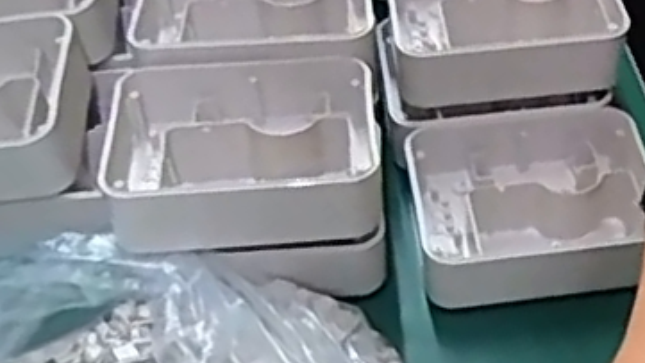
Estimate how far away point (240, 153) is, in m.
0.496
